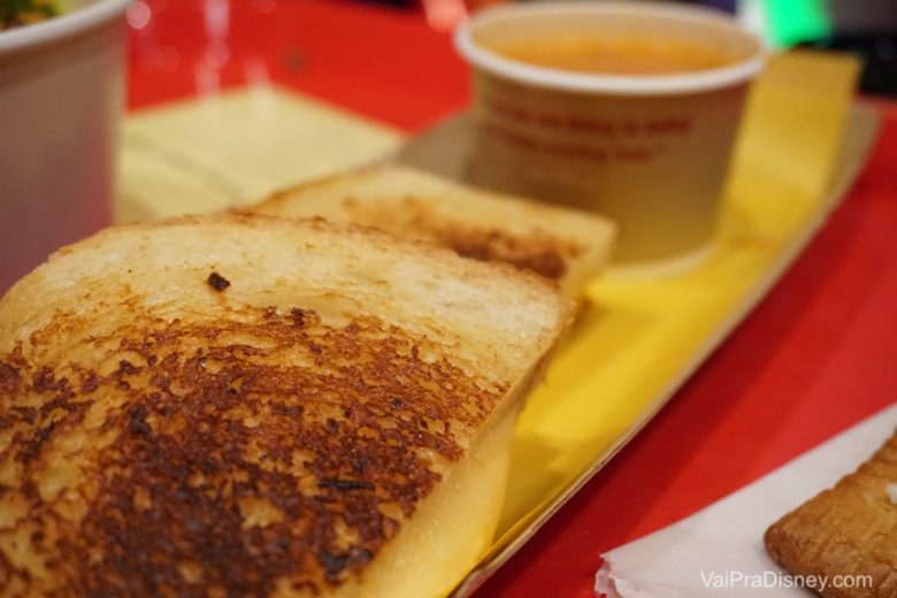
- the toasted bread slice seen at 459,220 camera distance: 371 mm.
